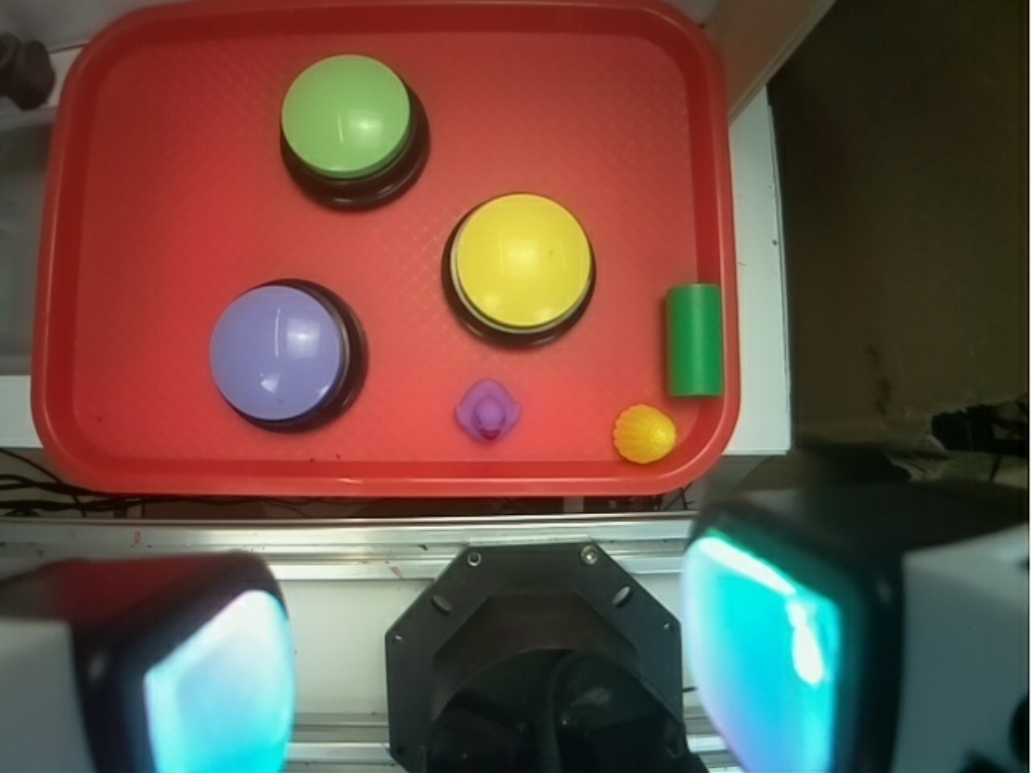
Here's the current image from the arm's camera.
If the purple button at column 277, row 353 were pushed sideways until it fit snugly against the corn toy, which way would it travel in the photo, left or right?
Right.
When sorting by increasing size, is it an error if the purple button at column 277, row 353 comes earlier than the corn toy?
Yes.
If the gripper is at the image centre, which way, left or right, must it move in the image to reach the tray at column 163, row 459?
Left.
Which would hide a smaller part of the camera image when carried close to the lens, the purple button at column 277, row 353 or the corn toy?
The corn toy.
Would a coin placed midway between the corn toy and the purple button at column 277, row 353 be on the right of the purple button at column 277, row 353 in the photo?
Yes.
